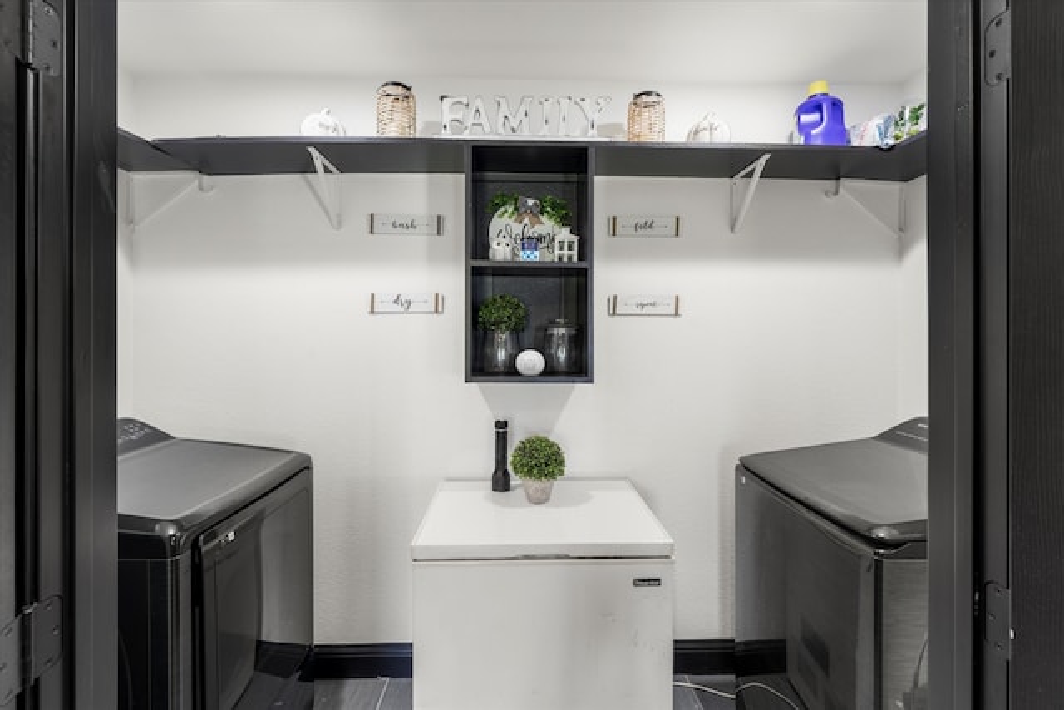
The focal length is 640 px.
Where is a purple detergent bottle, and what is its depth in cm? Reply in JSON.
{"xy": [820, 117], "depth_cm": 241.0}
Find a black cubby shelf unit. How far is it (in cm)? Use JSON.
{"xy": [529, 275], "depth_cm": 254.4}
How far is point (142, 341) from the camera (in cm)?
256.8
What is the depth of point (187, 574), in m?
1.652
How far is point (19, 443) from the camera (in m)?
1.025
